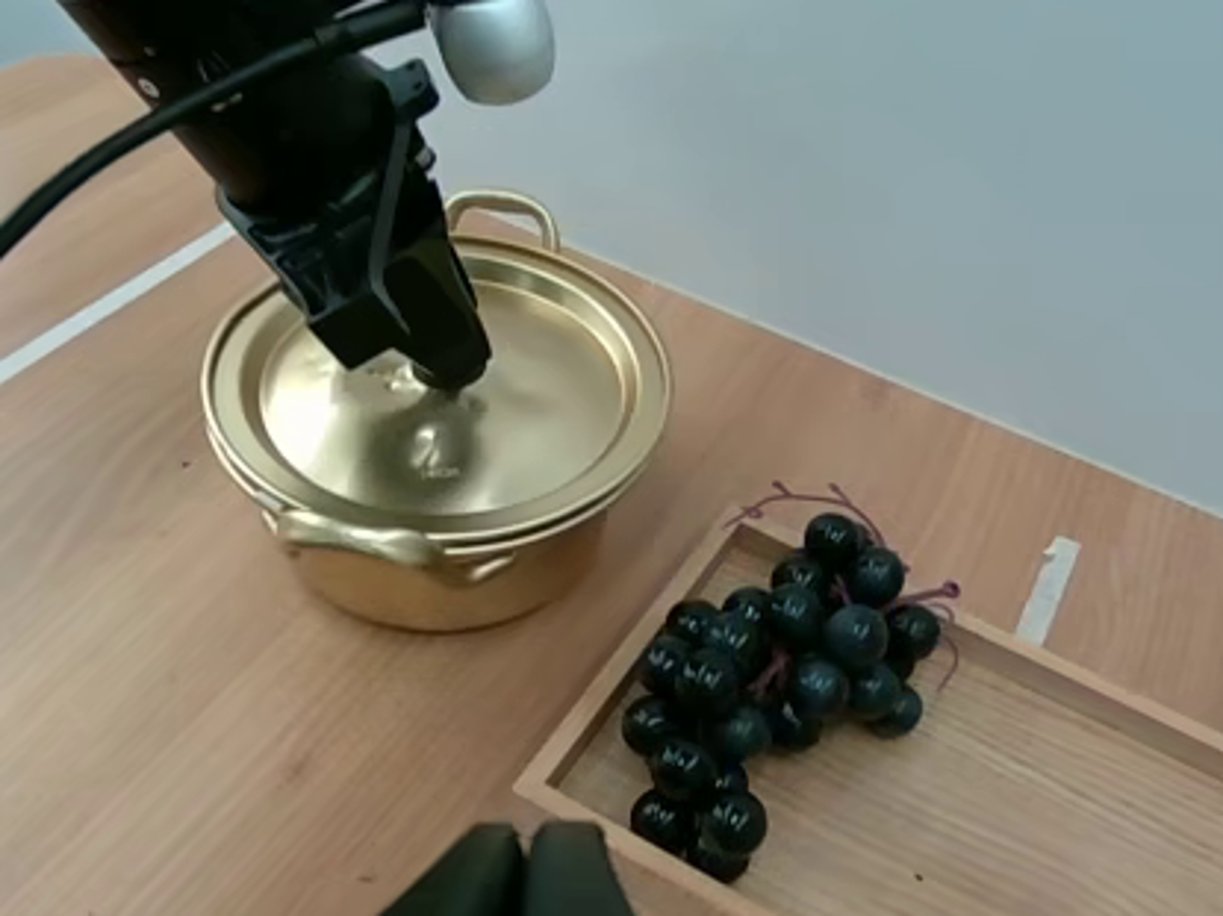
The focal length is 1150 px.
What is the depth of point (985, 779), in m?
0.409
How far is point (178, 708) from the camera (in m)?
0.401
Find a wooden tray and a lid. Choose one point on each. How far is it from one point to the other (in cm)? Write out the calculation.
Wooden tray: pixel (1077, 899), depth ~ 38.1 cm
Lid: pixel (363, 449), depth ~ 39.3 cm
Difference across the image ~ 28.5 cm
Depth difference = 39.3 - 38.1 = 1.2 cm
Distance = sqrt(difference across the image**2 + depth difference**2) = sqrt(28.5**2 + 1.2**2) = 28.5 cm
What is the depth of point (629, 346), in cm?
44.5
